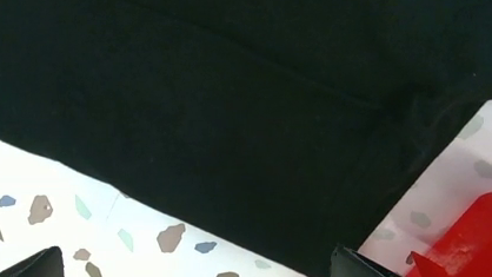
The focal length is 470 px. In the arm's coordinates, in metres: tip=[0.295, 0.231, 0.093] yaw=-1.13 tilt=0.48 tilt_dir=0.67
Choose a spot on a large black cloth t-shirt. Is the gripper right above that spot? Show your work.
Large black cloth t-shirt: pixel (263, 73)
Spot straight below the gripper: (216, 173)
Gap right in the picture ≈ 0.019 m
Gap up in the picture ≈ 0.047 m
Picture right, in the arm's axes = (cos(yaw), sin(yaw)) = (cos(-1.13), sin(-1.13)) = (0.427, -0.904)
Picture up, in the arm's axes = (-sin(yaw), cos(yaw)) = (0.904, 0.427)
Move = gap right · picture right + gap up · picture up = 0.019 · (0.427, -0.904) + 0.047 · (0.904, 0.427) = (0.051, 0.003) m
New position = tip + move = (0.295, 0.231) + (0.051, 0.003) = (0.346, 0.234) m
Distance to move = √(0.051² + 0.003²) = 0.051 m
Lined up (within 0.02 m)? 0.051 ≥ 0.02, so no
